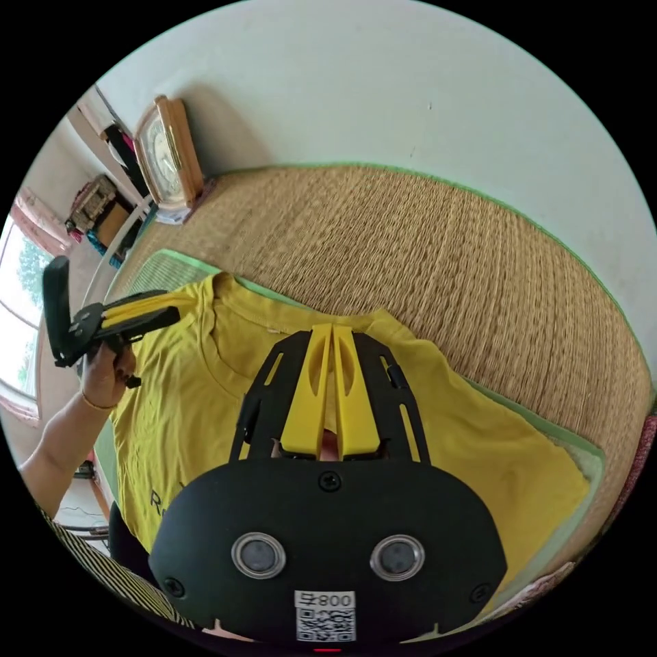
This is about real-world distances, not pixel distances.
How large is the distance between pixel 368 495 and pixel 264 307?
181mm

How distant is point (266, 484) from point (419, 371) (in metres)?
0.132

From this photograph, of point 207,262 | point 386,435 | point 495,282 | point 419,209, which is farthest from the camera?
point 207,262

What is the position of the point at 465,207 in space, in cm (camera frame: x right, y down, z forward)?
(16.6, -15.5, 17.2)

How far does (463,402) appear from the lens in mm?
122

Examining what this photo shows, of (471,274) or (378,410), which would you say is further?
(471,274)

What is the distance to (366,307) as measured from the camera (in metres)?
0.170

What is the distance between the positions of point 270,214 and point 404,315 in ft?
0.754

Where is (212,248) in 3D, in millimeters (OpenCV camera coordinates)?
(-184, -132, 249)

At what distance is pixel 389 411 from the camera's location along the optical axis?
2.74 inches

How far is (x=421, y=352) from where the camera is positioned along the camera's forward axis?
143mm

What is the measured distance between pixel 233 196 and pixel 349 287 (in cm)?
32.2

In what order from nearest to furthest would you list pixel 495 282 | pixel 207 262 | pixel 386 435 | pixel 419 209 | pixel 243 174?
pixel 386 435, pixel 495 282, pixel 419 209, pixel 207 262, pixel 243 174

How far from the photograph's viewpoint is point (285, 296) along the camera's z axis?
189mm

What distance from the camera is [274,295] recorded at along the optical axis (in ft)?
0.631

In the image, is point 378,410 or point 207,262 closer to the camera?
point 378,410

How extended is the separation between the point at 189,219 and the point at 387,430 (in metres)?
0.514

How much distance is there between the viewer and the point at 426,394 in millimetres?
131

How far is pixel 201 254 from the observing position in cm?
25.3

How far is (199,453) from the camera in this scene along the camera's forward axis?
15.9cm

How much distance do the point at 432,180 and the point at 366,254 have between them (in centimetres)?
16.9

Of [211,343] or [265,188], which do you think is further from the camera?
[265,188]

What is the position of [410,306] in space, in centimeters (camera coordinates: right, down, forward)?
(7.1, -2.4, 16.1)
